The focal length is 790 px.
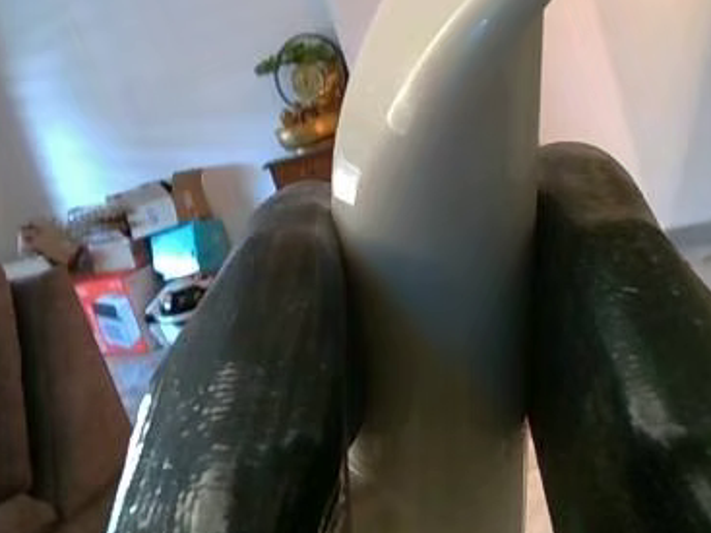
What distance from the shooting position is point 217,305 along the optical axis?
0.227ft

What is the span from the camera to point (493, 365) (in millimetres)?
83

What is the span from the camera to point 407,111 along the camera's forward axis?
0.07 metres

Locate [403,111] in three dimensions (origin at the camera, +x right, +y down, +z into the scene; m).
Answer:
(0.004, -0.014, 0.070)

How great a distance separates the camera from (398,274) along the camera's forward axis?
78 millimetres

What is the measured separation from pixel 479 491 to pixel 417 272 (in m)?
0.03

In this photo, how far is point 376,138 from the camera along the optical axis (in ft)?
0.24

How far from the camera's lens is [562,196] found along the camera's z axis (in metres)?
0.07

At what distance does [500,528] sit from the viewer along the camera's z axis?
0.324ft

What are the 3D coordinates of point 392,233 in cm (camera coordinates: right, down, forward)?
(0.3, -0.3, 7.5)

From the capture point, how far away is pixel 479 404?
0.09m

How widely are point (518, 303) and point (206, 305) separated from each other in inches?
1.21

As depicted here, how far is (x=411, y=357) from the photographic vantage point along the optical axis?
0.273ft

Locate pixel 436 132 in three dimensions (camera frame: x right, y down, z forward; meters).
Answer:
(0.007, -0.012, 0.070)
